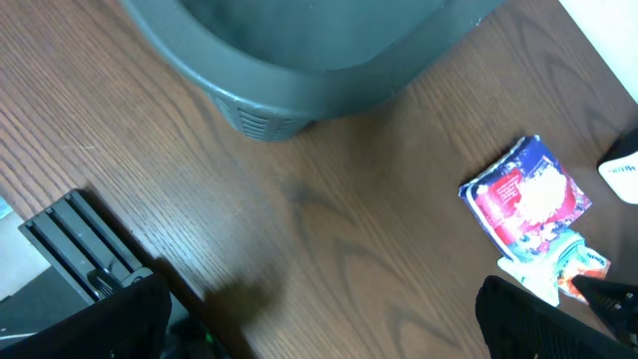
Which is the far one, the point at (446,98) or the point at (542,238)?
=> the point at (446,98)
Which is the far one, the point at (544,85) or the point at (578,259)?
=> the point at (544,85)
Could you tell me how far apart the point at (578,259) and the point at (542,238) really are?
=> roughly 9.1 cm
How far apart, point to point, are the point at (408,273) and the point at (184,194)?
=> roughly 29.5 cm
How far from the camera would you say the point at (408,273) is?
=> roughly 42.2 cm
